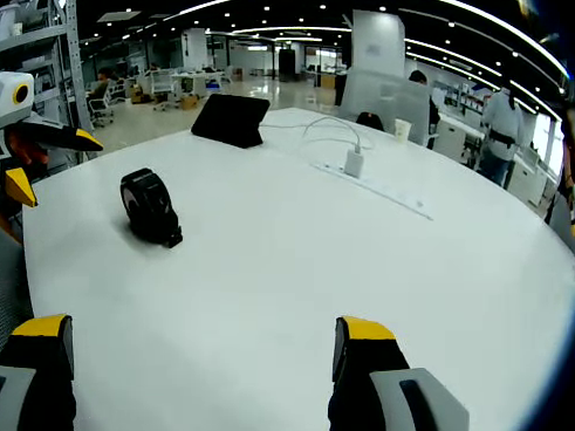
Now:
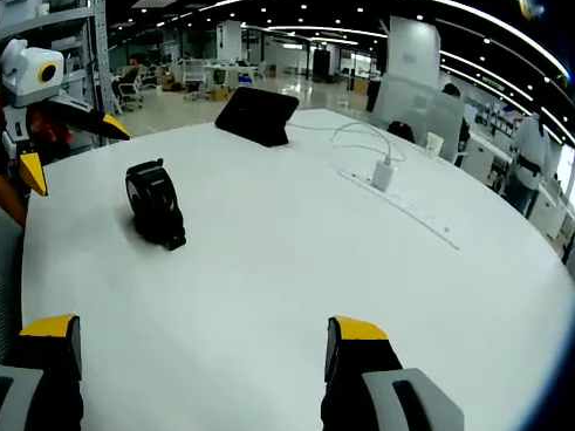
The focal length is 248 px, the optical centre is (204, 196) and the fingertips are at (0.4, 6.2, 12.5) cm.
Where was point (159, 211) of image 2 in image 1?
[156, 214]
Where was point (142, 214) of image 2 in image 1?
[137, 219]
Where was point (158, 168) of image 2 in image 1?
[151, 174]
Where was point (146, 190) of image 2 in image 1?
[144, 195]
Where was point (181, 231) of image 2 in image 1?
[178, 229]
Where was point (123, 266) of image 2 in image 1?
[122, 270]
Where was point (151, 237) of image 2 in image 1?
[150, 238]
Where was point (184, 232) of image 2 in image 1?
[180, 230]
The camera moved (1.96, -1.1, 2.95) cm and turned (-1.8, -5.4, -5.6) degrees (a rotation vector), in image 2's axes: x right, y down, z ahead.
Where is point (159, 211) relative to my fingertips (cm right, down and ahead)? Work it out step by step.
Match in image 1: (156, 214)
Lens distortion: small
Without the rotation = (156, 214) rotated by (1.8, 5.4, 5.6) degrees = (179, 202)
Shift in x = 179 - 159 = 20 px
Pixels from centre = 179 - 204 = -25 px
Depth = (focal length * move right - pixels from centre * move ahead) / shift = (248 * 1.96 - (-25) * 2.95) / 20 = (486.08 - (-73.75)) / 20 = 559.83 / 20 = 28.0 cm
Right of the camera = (x - centre x) * depth / focal length = (159 - 204) * 28.0 / 248 = -5.1 cm
Down from the camera = (y - centre y) * depth / focal length = (211 - 196) * 28.0 / 248 = 1.7 cm
From the fingertips = (right, down, depth) - fingertips = (-5.1, 1.7, 28.0) - (0.4, 6.2, 12.5) = (-5.5, -4.5, 15.5) cm
Would the fingertips close on that exact spot? no
